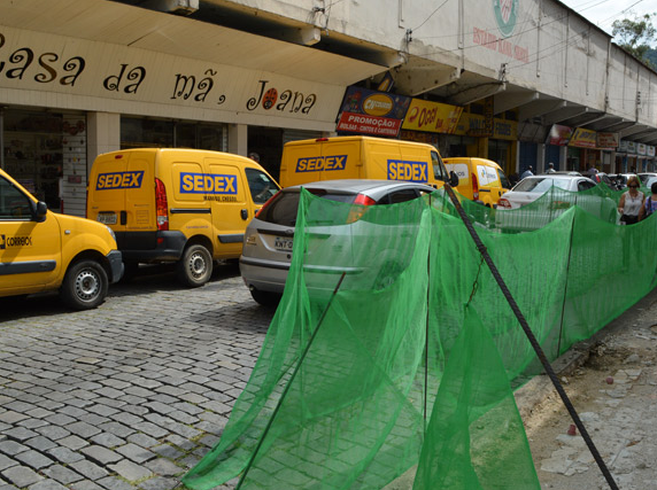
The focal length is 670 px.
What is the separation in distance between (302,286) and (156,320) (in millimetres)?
3588

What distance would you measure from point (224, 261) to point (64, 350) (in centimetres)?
481

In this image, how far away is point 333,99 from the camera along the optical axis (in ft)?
64.8

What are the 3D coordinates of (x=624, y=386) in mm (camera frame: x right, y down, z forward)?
(2580, 1233, 5771)

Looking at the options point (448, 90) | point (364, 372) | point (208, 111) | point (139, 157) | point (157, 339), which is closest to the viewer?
point (364, 372)

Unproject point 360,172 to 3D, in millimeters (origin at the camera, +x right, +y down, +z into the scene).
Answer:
(565, -1290, 11935)

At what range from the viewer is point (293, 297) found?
4628 millimetres

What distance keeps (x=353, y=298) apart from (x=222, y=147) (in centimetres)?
1410

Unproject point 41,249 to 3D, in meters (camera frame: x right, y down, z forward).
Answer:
(-3.21, 0.05, 7.75)

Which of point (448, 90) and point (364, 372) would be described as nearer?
point (364, 372)

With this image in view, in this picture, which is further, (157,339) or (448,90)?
(448,90)

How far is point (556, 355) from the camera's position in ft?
20.6

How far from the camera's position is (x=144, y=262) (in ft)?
32.1

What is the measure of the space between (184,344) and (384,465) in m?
3.42

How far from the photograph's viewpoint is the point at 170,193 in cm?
959

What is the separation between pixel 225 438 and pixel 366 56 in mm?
17005

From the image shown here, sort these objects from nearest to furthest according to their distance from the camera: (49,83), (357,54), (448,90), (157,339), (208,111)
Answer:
(157,339)
(49,83)
(208,111)
(357,54)
(448,90)

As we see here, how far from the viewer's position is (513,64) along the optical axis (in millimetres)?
25556

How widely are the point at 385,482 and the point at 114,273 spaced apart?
5814 mm

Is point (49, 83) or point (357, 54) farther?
point (357, 54)

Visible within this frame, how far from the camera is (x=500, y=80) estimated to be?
24358mm

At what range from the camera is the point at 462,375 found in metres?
2.58

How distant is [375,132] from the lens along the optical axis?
22.0m
